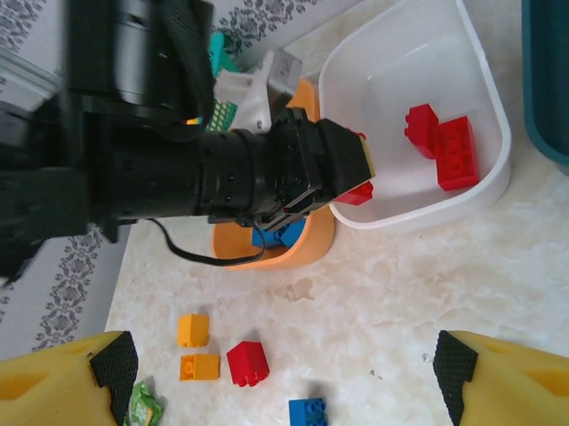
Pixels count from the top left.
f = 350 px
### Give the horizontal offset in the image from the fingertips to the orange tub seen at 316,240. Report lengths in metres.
Close to 0.034 metres to the right.

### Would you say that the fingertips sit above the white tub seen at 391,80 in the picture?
No.

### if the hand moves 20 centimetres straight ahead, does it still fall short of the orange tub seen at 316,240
yes

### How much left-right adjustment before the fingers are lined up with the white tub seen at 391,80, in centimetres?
Around 13.1 centimetres to the right.

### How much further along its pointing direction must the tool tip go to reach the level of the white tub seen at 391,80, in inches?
Roughly 15.1 inches ahead of the tips.

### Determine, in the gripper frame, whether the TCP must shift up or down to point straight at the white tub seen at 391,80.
Move the gripper up.

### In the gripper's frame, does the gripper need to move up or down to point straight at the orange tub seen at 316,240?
Move down.

